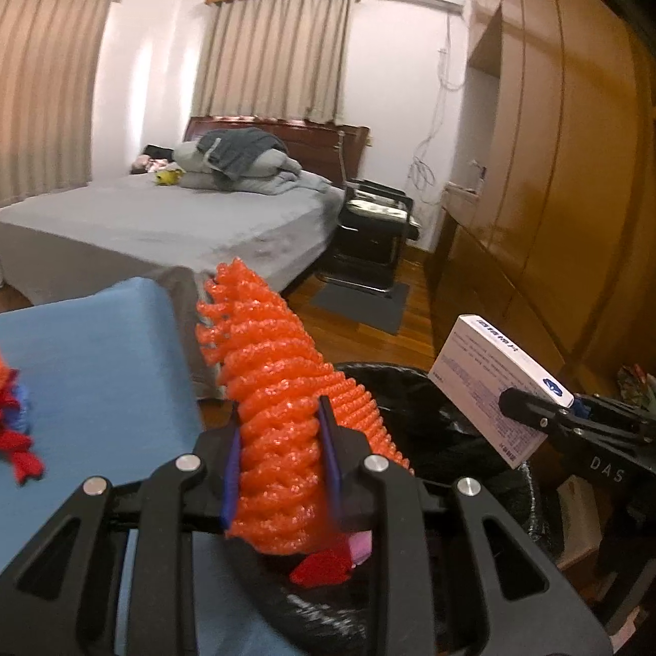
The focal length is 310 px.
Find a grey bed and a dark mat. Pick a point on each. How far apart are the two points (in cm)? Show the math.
Grey bed: at (160, 227), depth ≈ 93.4 cm
Dark mat: at (362, 301), depth ≈ 174.3 cm
Difference across the image ≈ 87.9 cm
Depth difference = 174.3 - 93.4 = 80.9 cm
Distance = √(difference across the image² + depth difference²) = √(87.9² + 80.9²) = 119.5 cm
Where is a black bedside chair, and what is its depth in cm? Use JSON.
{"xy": [377, 222], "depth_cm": 161.3}
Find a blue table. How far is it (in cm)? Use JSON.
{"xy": [79, 379], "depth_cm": 30.8}
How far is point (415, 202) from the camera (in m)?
2.280
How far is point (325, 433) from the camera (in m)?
0.093
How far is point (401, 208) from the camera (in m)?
1.610
